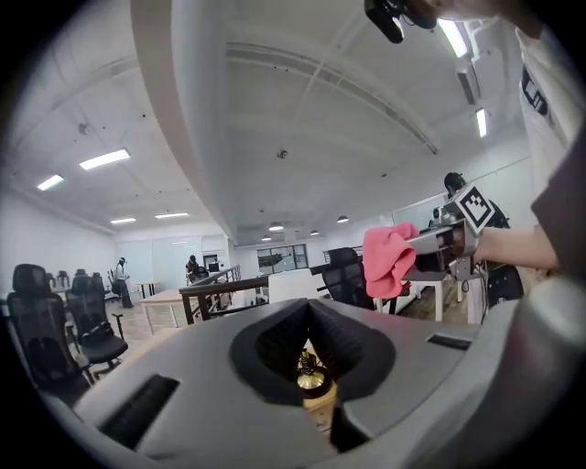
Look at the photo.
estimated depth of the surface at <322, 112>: 6.6 feet
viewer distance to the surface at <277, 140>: 8.4 feet
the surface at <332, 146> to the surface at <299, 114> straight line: 3.9 feet
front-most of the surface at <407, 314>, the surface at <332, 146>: The surface at <407, 314>
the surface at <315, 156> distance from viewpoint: 10.6 feet
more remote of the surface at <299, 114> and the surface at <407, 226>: The surface at <299, 114>
